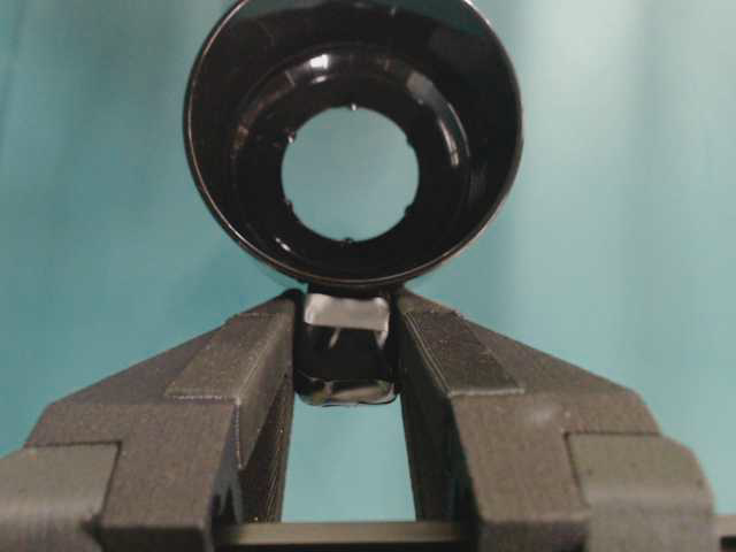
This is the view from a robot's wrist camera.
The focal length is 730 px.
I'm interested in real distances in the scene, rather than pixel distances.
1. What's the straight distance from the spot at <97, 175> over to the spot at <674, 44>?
21.5 cm.
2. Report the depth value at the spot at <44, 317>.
24.0 cm.
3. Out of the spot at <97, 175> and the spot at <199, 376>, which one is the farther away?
The spot at <97, 175>.
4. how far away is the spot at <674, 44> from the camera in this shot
27.1 cm.
